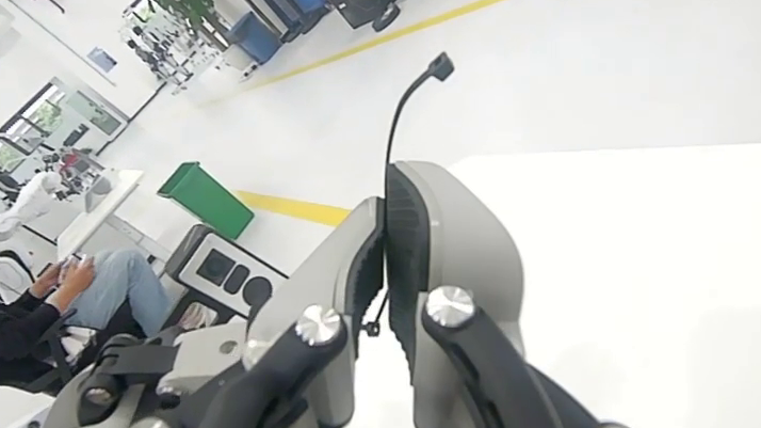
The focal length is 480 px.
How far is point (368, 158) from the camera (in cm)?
231.7
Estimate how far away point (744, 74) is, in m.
1.240
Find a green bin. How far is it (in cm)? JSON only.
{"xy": [193, 188], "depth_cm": 246.0}
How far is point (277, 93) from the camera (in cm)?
423.5
